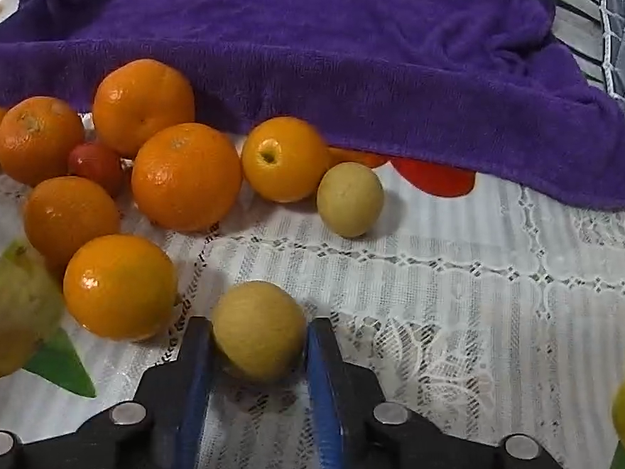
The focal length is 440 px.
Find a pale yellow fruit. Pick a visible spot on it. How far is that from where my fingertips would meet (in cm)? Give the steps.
Where the fingertips would meet: pixel (263, 340), depth ≈ 12.9 cm
Pale yellow fruit: pixel (350, 190), depth ≈ 14.5 cm
Ahead = object depth - fingertip depth = 14.5 - 12.9 = 1.6 cm
Right of the fingertips ≈ 2.9 cm
Down from the fingertips ≈ -4.6 cm
Distance = √(ahead² + right² + down²) = √(1.6² + 2.9² + (-4.6)²) = 5.7 cm
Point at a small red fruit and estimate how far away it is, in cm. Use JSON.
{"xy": [94, 161], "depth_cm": 16.0}
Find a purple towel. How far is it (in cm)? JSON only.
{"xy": [287, 35], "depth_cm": 24.3}
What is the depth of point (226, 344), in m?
0.110
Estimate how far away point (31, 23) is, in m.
0.240
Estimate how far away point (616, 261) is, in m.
0.138
